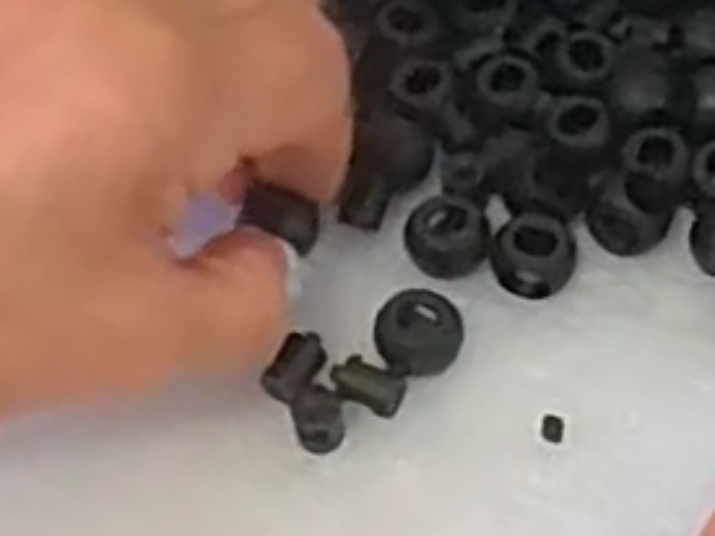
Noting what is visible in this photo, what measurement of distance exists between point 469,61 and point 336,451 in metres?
0.095

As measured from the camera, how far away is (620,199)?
1.044ft

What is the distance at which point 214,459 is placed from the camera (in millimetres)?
312

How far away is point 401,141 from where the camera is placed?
13.36 inches

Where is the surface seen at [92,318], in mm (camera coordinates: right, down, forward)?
(-43, 8, 255)

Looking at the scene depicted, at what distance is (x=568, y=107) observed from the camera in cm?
33.9

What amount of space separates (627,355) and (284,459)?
0.073 m

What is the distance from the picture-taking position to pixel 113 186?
24.7 cm

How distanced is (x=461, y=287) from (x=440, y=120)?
0.038 meters

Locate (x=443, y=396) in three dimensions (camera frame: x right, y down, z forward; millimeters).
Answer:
(17, 26, 315)

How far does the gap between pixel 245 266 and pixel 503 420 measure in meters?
0.062

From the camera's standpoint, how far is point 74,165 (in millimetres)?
243

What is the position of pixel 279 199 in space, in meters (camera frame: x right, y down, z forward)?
(-0.016, -0.014, 0.324)

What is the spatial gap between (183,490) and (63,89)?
0.326ft

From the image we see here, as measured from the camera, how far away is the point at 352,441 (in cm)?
31.1

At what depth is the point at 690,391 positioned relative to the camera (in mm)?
313

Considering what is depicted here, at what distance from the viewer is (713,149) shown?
32.7 centimetres
